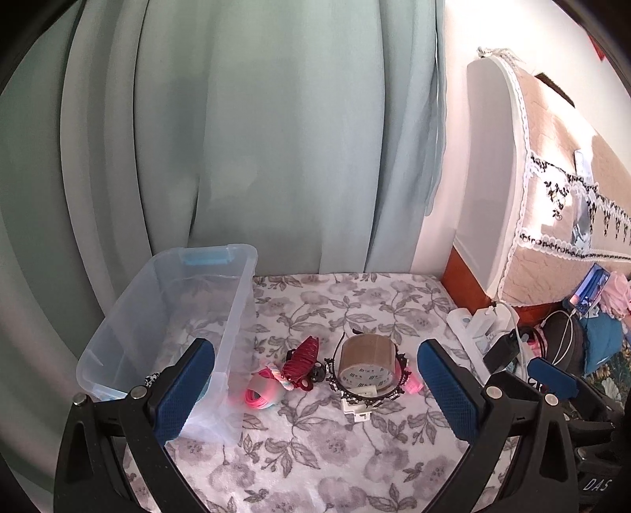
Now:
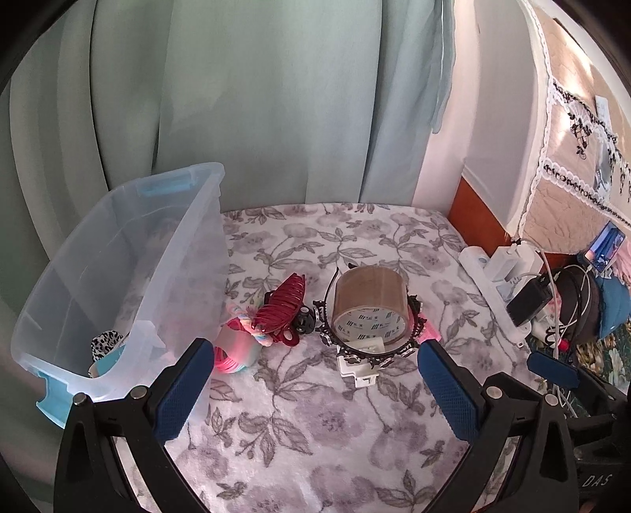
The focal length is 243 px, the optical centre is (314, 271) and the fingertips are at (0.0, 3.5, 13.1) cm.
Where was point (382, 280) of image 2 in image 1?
[376, 345]
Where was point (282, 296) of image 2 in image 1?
[301, 354]
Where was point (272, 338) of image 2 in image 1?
[293, 385]
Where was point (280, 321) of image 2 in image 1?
[300, 373]
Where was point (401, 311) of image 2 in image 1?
[389, 367]
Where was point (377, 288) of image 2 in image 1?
[372, 350]
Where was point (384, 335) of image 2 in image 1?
[378, 384]
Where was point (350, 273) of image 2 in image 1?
[353, 338]
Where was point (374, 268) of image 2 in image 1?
[371, 335]
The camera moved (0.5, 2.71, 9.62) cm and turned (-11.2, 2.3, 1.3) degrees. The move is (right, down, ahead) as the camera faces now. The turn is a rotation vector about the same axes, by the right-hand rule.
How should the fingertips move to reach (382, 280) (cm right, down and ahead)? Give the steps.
Match in image 1: (376, 345)
Lens distortion: too large to triangulate
Estimated depth ~ 24.4 cm
Right of the camera ~ 7.1 cm
Down from the camera ~ 1.0 cm
Offset = (right, down, depth) - fingertips = (7.1, 1.0, 24.4) - (0.0, 3.5, 13.1) = (7.1, -2.5, 11.3) cm
If I closed now, would that point be between the fingertips? no
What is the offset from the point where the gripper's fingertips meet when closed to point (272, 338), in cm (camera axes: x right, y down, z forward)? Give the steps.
Match in image 1: (293, 385)
Lens distortion: small
Corrected for the turn = (293, 385) rotated by (11.2, -2.3, -1.3) degrees = (287, 332)
Shift in x = 287 - 272 = 15 px
Pixels from centre = 287 - 314 = -27 px
Depth = (focal length * move right - pixels from centre * move ahead) / shift = (243 * 0.5 - (-27) * 9.62) / 15 = (121.5 - (-259.74)) / 15 = 381.24 / 15 = 25.4 cm
Right of the camera ~ -4.5 cm
Down from the camera ~ 7.3 cm
Offset = (right, down, depth) - fingertips = (-4.5, 7.3, 25.4) - (0.0, 3.5, 13.1) = (-4.5, 3.8, 12.3) cm
If I closed now, would that point be between the fingertips? no
